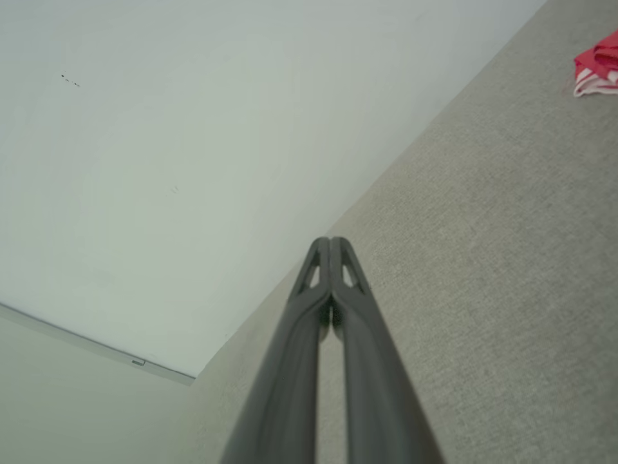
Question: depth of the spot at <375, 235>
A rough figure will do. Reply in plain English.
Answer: The camera is separated from the spot at <375, 235> by 36 cm.

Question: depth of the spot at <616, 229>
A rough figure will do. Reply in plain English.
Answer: The camera is separated from the spot at <616, 229> by 15 cm.

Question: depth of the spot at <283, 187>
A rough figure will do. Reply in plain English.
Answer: The camera is separated from the spot at <283, 187> by 70 cm.

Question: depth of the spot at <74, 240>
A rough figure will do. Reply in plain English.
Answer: The camera is separated from the spot at <74, 240> by 81 cm.

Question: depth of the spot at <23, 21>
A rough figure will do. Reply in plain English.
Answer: The camera is separated from the spot at <23, 21> by 55 cm.

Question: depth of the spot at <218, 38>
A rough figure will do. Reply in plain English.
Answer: The camera is separated from the spot at <218, 38> by 55 cm.

